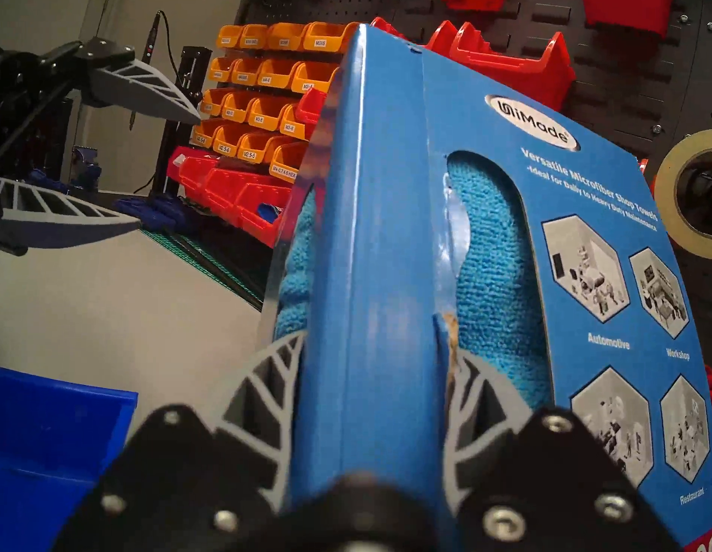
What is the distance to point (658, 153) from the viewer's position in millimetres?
369

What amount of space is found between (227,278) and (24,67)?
426 mm

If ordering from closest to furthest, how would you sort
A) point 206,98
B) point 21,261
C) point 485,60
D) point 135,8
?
1. point 485,60
2. point 21,261
3. point 206,98
4. point 135,8

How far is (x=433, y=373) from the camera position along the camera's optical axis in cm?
9.5

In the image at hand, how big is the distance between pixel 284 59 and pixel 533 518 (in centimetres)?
82.5

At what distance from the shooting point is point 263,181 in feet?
2.158

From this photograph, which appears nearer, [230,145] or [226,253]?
[226,253]

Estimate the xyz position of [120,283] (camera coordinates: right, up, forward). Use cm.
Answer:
(-31.0, -1.2, 45.8)

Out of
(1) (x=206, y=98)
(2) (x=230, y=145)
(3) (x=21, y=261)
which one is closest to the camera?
(3) (x=21, y=261)

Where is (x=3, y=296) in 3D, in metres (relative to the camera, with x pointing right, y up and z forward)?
(-0.381, -0.027, 0.335)

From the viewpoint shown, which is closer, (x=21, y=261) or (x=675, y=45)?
(x=675, y=45)

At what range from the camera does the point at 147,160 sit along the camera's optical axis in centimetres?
146.2

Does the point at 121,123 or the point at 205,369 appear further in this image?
the point at 121,123

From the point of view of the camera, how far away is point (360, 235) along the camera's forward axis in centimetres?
10.6

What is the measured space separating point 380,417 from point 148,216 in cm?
70.4

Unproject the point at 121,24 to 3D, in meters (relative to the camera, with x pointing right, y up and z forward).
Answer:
(-1.223, 1.284, 1.588)

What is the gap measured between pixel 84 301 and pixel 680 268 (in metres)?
0.687

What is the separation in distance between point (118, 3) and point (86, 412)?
2.411 metres

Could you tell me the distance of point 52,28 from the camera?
1.499m

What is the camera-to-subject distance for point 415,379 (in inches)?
3.65

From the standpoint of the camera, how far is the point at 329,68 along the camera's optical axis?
61.2 centimetres

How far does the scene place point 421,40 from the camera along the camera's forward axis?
0.542m

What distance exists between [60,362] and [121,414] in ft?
0.557
